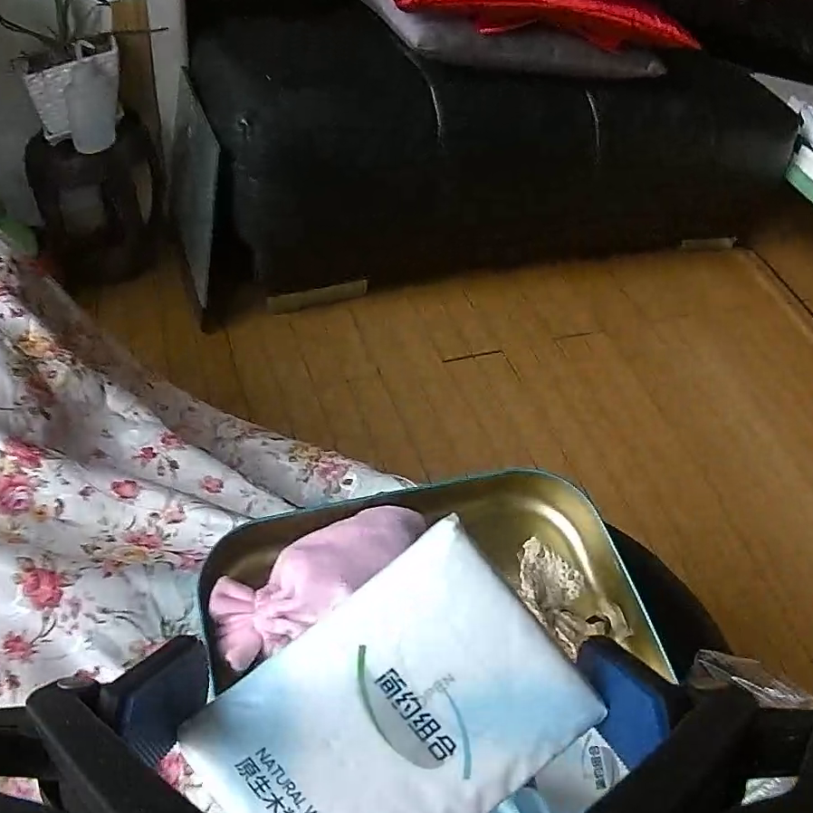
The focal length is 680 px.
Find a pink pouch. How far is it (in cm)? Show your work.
Location: (301, 578)
Endpoints: (215, 634), (422, 518)
Apparent span = √((422 − 215)² + (634 − 518)²) = 237 px
Physical span ≈ 10.5 cm
Depth = focal length × physical span ÷ apparent span = 680 × 10.5 ÷ 237 = 30.1 cm
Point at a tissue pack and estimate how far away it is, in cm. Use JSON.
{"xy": [391, 704], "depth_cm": 11.0}
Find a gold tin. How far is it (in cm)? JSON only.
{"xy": [559, 501], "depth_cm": 34.0}
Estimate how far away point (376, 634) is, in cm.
11.7
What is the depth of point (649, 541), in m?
0.78
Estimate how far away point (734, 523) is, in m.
0.80
